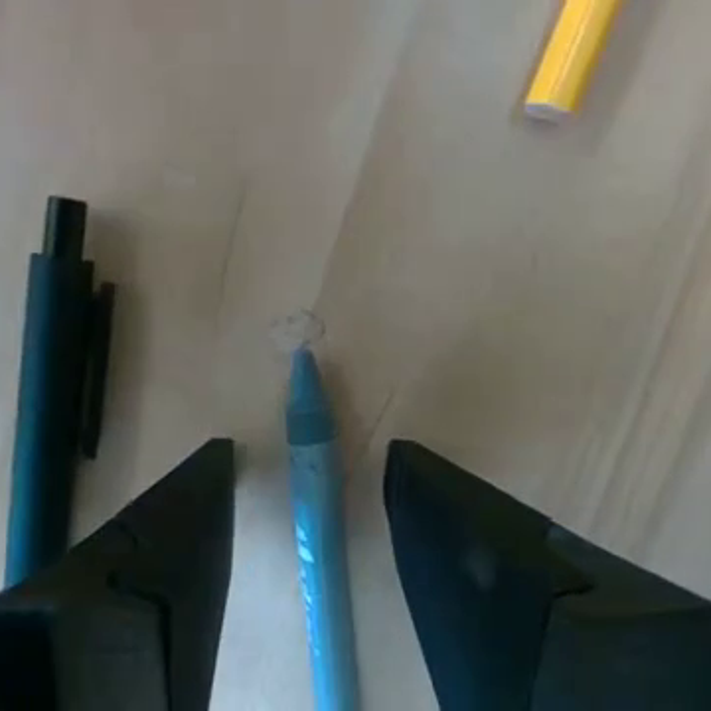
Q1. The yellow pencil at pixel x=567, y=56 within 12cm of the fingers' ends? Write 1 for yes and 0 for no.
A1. 1

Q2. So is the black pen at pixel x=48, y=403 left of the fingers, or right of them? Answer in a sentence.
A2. In the photo, the black pen at pixel x=48, y=403 is found to the left of the gripper.

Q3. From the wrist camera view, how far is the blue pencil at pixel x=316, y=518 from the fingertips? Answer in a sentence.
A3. The separation between the fingertips and the blue pencil at pixel x=316, y=518 measures 1.0cm.

